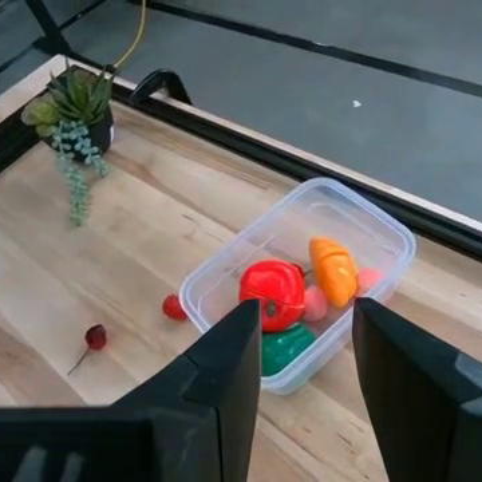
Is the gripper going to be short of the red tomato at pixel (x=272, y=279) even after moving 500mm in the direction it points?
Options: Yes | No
No
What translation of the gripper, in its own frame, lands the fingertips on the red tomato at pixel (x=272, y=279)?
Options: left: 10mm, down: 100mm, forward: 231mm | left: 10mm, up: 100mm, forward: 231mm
left: 10mm, down: 100mm, forward: 231mm
